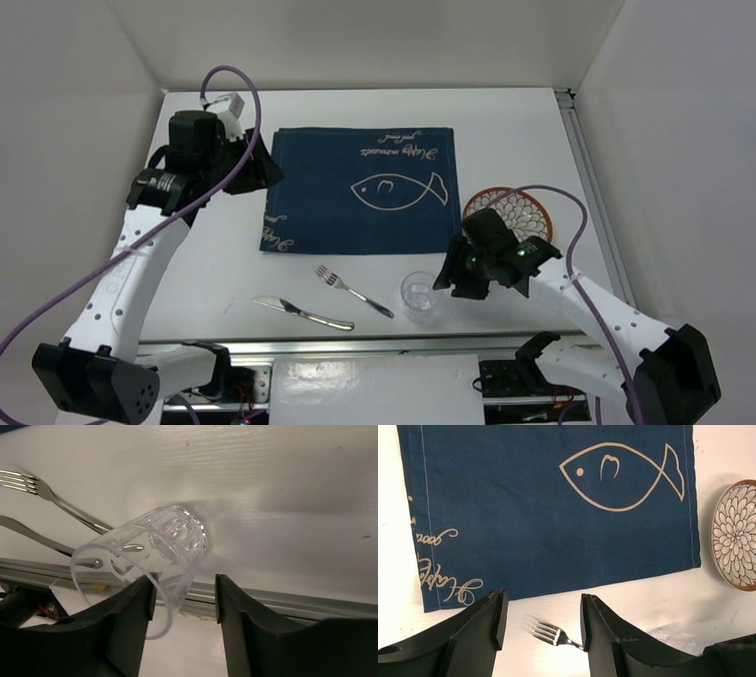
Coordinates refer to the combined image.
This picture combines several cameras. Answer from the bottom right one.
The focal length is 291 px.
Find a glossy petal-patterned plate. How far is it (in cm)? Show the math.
Location: (749, 534)
Opposite edges: (748, 479), (748, 590)
Span in the image = 590 - 479 = 111 px
Physical span ≈ 20.5 cm
Distance = focal length · physical span / span in the image = 291 · 20.5 / 111 = 53.7 cm
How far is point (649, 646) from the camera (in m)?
0.08
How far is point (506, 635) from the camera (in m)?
0.39
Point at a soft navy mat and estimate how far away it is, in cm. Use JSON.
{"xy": [539, 498], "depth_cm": 40.4}
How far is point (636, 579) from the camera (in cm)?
47.5
